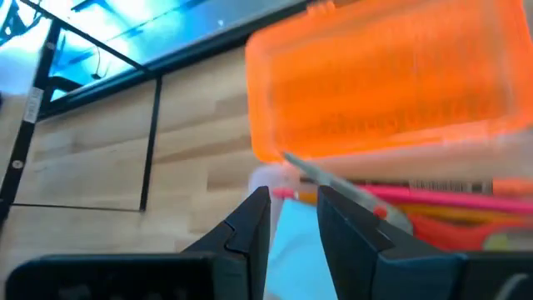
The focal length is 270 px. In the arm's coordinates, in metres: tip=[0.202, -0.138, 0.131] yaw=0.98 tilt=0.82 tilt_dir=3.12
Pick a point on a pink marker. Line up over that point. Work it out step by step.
Pink marker: pixel (450, 199)
Spot straight below the gripper: (369, 218)
Gap right in the image ≈ 0.061 m
Gap up in the image ≈ 0.012 m
Image right, in the arm's axes = (cos(yaw), sin(yaw)) = (cos(0.98), sin(0.98)) = (0.557, 0.830)
Image up, in the arm's axes = (-sin(yaw), cos(yaw)) = (-0.830, 0.557)
Move = gap right * image right + gap up * image up = 0.061 * (0.557, 0.830) + 0.012 * (-0.830, 0.557) = (0.024, 0.057) m
Target = tip + move = (0.202, -0.138) + (0.024, 0.057) = (0.226, -0.081) m
Length of the move = sqrt(0.024^2 + 0.057^2) = 0.062 m
Lined up before the move (within 0.02 m)? 0.062 >= 0.02, so no
